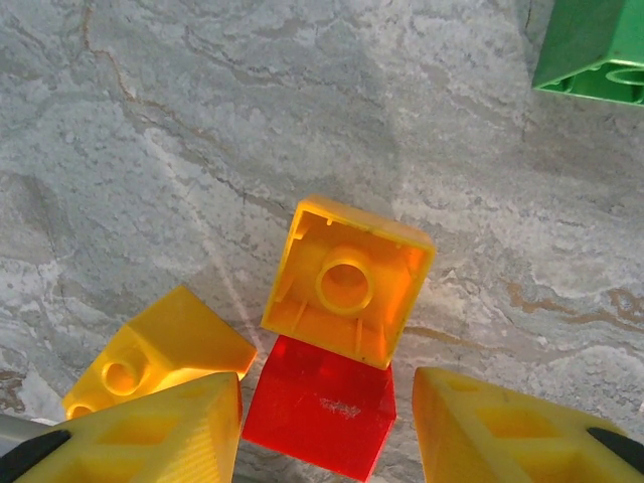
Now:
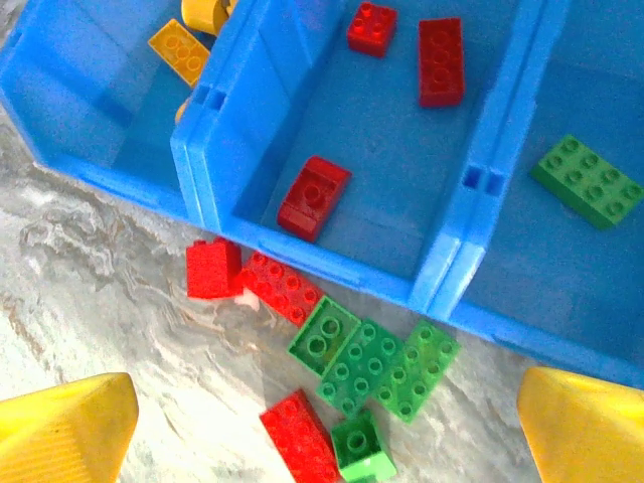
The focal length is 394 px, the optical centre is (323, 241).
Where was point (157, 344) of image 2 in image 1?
out of view
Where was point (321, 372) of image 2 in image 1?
out of view
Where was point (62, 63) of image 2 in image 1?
out of view
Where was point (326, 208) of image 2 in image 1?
out of view
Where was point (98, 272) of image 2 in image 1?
out of view
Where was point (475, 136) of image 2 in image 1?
out of view
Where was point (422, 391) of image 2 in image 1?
out of view
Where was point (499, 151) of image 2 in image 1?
out of view
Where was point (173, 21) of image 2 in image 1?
out of view
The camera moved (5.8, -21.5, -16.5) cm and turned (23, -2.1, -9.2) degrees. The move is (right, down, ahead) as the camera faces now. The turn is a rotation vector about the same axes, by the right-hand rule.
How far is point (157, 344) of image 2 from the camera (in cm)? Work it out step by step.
Same point in image 1: out of view, so can't triangulate
Depth: about 31.4 cm
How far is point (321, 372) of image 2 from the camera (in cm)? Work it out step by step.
Same point in image 1: out of view, so can't triangulate
Depth: about 27.1 cm
